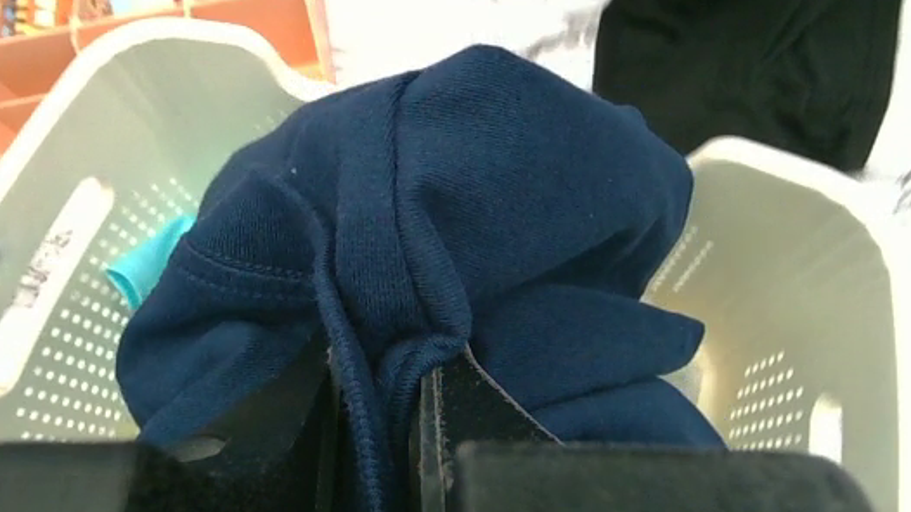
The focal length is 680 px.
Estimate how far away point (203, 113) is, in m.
0.362
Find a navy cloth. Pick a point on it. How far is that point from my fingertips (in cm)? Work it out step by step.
Where the fingertips would meet: pixel (392, 320), depth ~ 14.9 cm
Navy cloth: pixel (454, 192), depth ~ 11.6 cm
Ahead = object depth - fingertip depth = 11.6 - 14.9 = -3.3 cm
Right of the fingertips ~ 1.2 cm
Down from the fingertips ~ -2.6 cm
Straight-line distance = sqrt(ahead**2 + right**2 + down**2) = sqrt((-3.3)**2 + 1.2**2 + (-2.6)**2) = 4.4 cm
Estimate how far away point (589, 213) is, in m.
0.137
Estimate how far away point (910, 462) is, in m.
0.220
